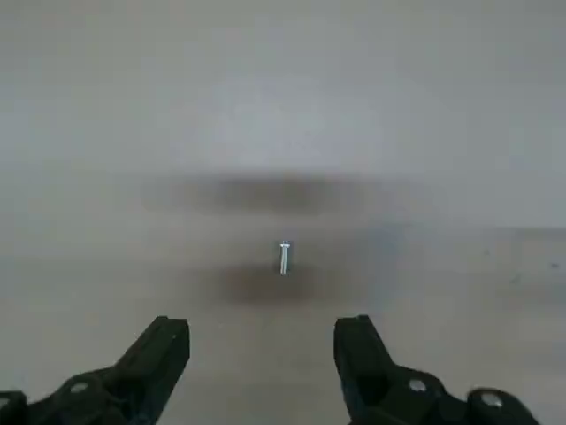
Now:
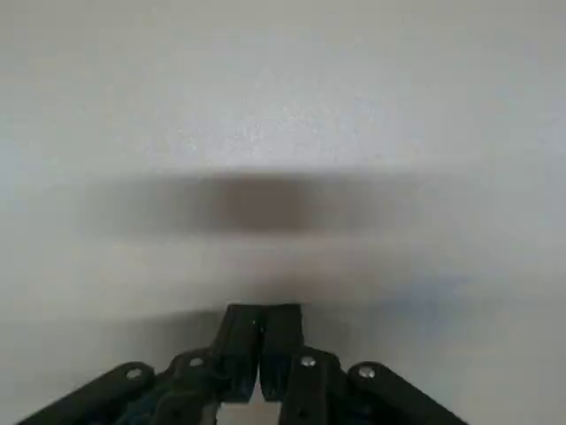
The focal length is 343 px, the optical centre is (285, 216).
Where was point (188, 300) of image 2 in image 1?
[248, 225]
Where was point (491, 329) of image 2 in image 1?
[419, 256]
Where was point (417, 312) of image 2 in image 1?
[377, 243]
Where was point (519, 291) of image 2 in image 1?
[436, 235]
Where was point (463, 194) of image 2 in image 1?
[408, 177]
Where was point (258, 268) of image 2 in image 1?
[289, 209]
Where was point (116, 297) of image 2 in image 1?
[206, 220]
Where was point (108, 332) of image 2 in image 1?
[199, 240]
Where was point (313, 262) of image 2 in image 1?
[320, 208]
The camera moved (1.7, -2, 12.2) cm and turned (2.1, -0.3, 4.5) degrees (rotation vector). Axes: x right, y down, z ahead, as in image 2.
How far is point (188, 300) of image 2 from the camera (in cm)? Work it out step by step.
Same point in image 1: (248, 225)
Lens distortion: small
Without the rotation = (248, 225) rotated by (-2.1, 0.3, -4.5) degrees = (251, 240)
Disparity in x = 251 - 188 = 63 px
Pixels from centre = 251 - 285 = -34 px
Depth = (focal length * move right - pixels from centre * move ahead) / disparity = (343 * 1.7 - (-34) * 12.2) / 63 = (583.1 - (-414.8)) / 63 = 997.9 / 63 = 15.8 cm
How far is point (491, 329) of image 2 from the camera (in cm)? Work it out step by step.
Same point in image 1: (419, 256)
Lens distortion: small
Without the rotation = (419, 256) rotated by (-2.1, 0.3, -4.5) degrees = (425, 258)
Disparity in y = 258 - 329 = -71 px
Pixels from centre = 258 - 216 = 42 px
Depth = (focal length * move down - pixels from centre * move ahead) / disparity = (343 * (-2) - 42 * 12.2) / (-71) = (-686 - 512.4) / (-71) = -1198.4 / (-71) = 16.9 cm
